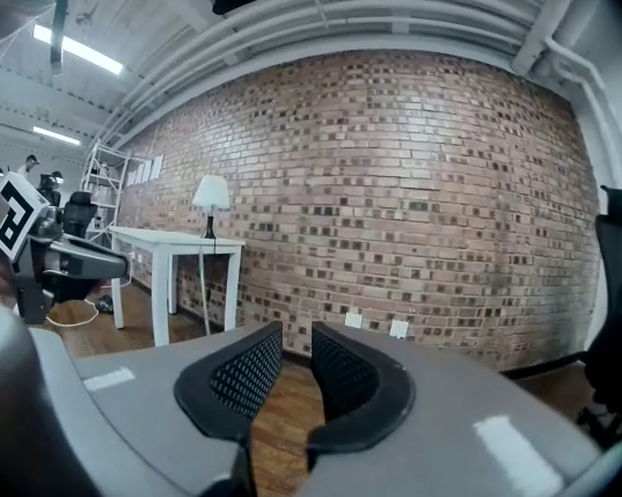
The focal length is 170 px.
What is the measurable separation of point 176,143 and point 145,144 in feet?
3.39

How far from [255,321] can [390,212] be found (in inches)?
42.35

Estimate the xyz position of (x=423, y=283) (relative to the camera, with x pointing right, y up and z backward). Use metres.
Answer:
(0.597, -0.189, -0.845)

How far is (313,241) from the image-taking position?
3.279 feet

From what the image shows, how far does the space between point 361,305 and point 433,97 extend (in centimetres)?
139.3

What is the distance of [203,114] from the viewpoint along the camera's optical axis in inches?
50.70

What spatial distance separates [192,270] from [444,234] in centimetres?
176.0

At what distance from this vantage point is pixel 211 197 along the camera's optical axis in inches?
32.97

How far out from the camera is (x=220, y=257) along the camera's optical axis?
1.17 metres

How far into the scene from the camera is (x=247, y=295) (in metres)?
1.11

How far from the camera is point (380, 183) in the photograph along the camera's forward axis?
0.90 m

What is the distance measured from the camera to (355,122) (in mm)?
924

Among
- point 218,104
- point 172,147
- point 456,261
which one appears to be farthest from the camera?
point 172,147

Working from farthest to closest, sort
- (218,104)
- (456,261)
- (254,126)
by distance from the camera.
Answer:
(218,104) > (254,126) > (456,261)

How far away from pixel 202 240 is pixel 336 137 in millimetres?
975

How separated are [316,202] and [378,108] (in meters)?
0.74

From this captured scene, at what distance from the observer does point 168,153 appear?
55.74 inches

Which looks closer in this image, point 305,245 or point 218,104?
point 305,245

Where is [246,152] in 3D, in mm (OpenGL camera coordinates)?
(-476, 714, -1127)

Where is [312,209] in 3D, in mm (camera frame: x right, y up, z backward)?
(8, 230, -1000)

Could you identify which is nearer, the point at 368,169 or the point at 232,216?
the point at 368,169

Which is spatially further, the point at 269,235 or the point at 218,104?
the point at 218,104

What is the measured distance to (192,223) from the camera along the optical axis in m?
1.26
